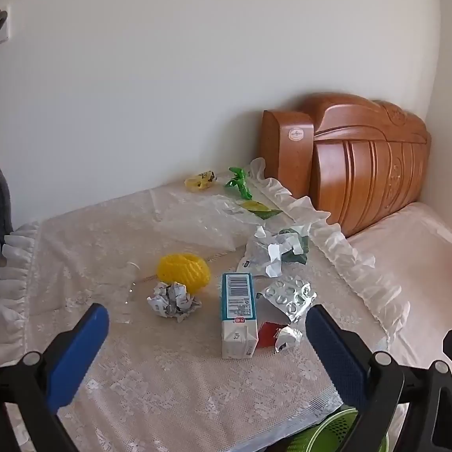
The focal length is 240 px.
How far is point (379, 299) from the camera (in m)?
0.353
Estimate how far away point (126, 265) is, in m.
0.425
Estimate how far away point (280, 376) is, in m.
0.285
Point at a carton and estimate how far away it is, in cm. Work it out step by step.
Position in the image: (238, 315)
Opposite edges: (220, 315), (256, 315)
Apparent size = 256 - 220 = 36 px
Real size ≈ 4.4 cm
Distance from the camera = focal length · real size / apparent size = 240 · 4.4 / 36 = 29.3 cm
